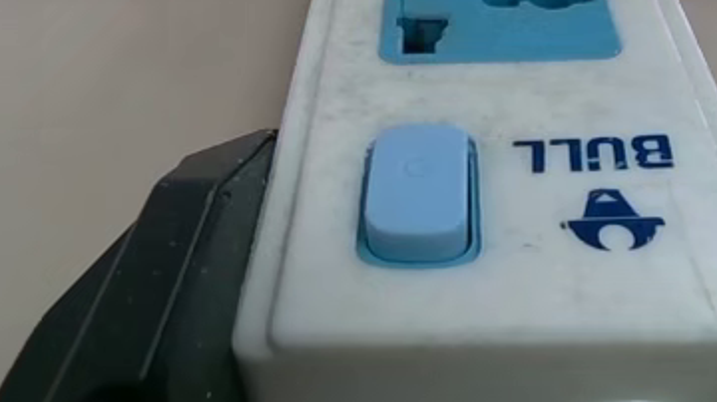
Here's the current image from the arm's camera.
(1) If your backpack had only a little room left, which would be easier to squeeze in: the blue switch at (421, 168) or the power strip at (524, 277)?
Solution: The blue switch
(2) If something struck the power strip at (524, 277) on its left as seen in the photo, would the power strip at (524, 277) move toward the edge or the middle of the frame?
Solution: The edge
(3) Suppose a drawer is sized exactly for the power strip at (524, 277). Could the blue switch at (421, 168) go in it?
Solution: Yes
